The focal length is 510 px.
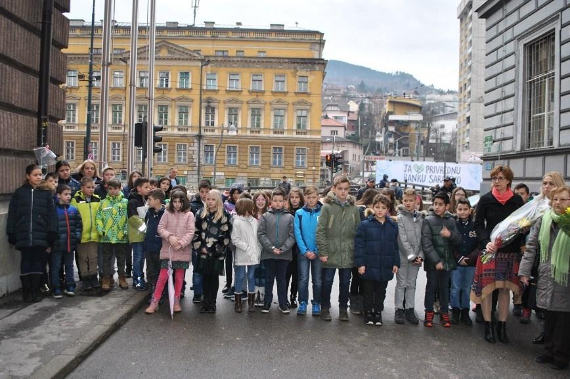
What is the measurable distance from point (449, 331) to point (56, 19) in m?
8.58

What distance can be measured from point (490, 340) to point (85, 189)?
667 centimetres

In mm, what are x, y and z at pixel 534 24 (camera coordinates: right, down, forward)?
(7442, -4909, 15258)

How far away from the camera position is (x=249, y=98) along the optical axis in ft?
189

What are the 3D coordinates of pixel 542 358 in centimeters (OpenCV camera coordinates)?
(303, 199, 602)

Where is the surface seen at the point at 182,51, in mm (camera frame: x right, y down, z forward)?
(-11318, -15285, 56781)

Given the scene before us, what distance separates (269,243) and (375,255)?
1.62 metres

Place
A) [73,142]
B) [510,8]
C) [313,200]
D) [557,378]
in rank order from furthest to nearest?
[73,142] > [510,8] > [313,200] > [557,378]

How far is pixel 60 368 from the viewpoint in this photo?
16.9ft

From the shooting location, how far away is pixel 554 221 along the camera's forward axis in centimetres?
591

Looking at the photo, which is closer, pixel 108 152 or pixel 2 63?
pixel 2 63

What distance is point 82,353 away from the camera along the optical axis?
18.6ft

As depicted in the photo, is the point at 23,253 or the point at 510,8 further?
the point at 510,8

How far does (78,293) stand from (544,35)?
14264 mm

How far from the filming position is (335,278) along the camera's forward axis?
1114 centimetres

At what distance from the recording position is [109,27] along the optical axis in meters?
13.6

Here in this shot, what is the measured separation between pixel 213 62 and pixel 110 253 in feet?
168

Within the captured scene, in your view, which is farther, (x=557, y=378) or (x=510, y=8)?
(x=510, y=8)

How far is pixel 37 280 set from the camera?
25.4ft

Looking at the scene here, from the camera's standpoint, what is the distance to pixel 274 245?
7.97m

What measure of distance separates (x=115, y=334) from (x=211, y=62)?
53.4 metres

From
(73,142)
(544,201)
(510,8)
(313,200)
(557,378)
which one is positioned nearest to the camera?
(557,378)

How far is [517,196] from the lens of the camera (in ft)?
24.3
